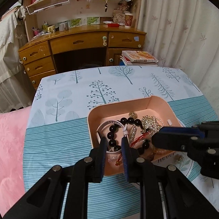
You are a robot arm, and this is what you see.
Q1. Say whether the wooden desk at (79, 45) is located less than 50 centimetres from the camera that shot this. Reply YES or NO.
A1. NO

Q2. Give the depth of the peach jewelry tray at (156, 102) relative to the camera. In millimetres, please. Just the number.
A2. 227

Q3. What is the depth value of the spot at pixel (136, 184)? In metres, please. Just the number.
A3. 0.149

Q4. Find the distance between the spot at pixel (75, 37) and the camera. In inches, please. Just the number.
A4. 25.9

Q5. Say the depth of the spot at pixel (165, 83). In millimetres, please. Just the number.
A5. 332

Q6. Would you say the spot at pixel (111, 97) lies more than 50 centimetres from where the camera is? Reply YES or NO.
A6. NO

